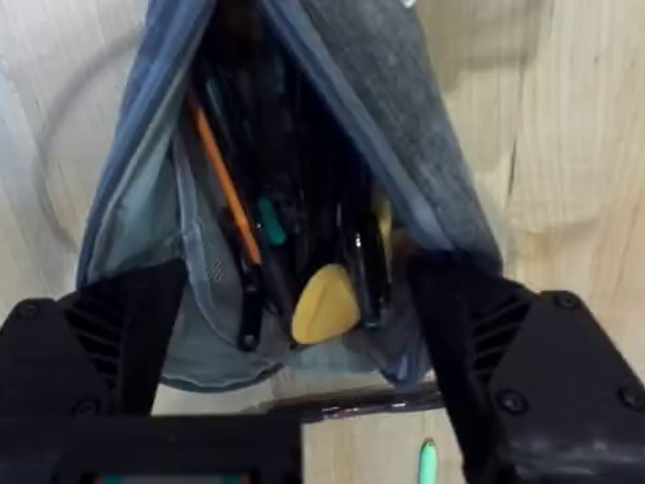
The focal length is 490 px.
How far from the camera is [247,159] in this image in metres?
0.22

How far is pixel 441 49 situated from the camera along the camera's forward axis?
0.22m

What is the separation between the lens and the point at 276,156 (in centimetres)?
22.0

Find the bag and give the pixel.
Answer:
(409, 123)

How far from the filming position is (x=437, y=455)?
32.9 cm

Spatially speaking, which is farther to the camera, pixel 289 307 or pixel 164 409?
pixel 164 409

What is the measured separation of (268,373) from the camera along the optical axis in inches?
11.23

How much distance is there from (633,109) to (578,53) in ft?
0.13

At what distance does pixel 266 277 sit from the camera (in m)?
0.23

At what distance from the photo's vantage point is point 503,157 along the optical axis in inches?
9.58

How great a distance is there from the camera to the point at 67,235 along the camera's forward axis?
0.809 ft

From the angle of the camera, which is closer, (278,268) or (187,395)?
(278,268)

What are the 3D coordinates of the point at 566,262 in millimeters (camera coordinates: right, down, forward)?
(130, 11, 271)

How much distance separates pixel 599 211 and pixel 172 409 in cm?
26.6

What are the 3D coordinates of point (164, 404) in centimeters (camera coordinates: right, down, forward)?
(-9.7, 10.0, 29.9)

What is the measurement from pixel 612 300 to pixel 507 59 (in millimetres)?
151

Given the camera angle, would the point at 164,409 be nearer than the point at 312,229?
No

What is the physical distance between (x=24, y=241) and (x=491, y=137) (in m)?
0.24
